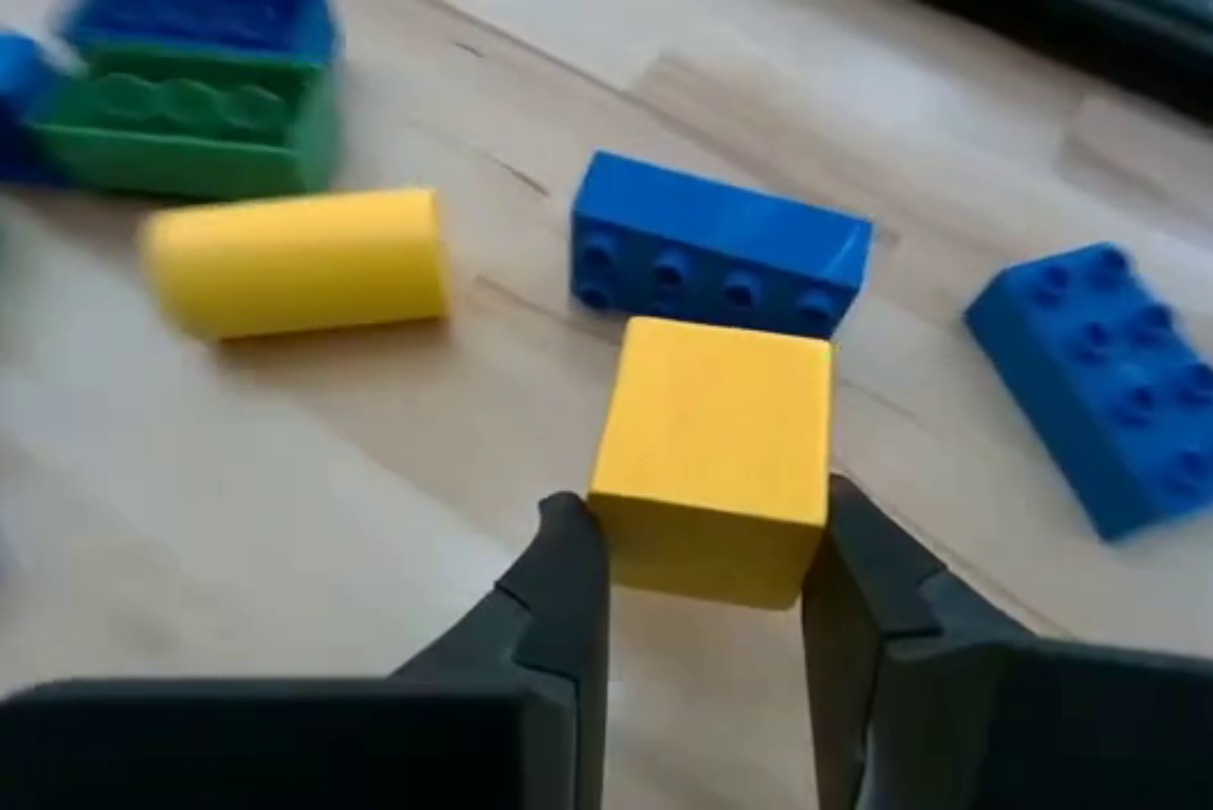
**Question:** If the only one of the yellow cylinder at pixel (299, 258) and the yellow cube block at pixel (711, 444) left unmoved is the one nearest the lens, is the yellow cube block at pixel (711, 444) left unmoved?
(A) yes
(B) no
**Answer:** (A) yes

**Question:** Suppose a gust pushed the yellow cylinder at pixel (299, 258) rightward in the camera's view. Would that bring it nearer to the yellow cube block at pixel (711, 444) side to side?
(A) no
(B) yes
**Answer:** (B) yes

